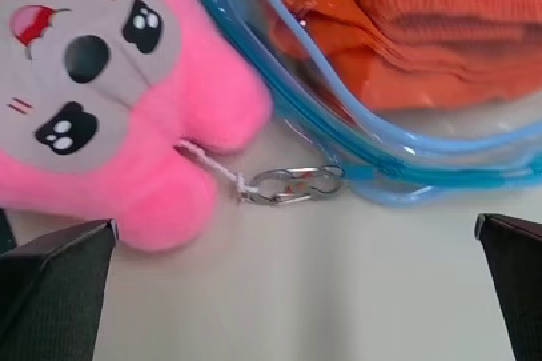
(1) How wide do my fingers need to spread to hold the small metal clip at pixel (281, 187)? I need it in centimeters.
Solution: 1.2 centimeters
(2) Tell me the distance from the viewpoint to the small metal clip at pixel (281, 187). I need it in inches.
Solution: 7.5 inches
